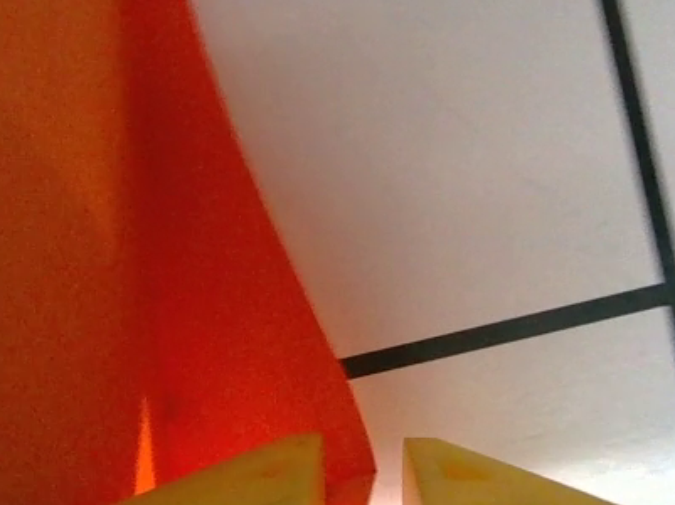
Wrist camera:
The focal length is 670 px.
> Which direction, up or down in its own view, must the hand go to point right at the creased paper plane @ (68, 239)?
up
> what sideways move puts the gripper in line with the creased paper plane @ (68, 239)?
left: 5.0 centimetres
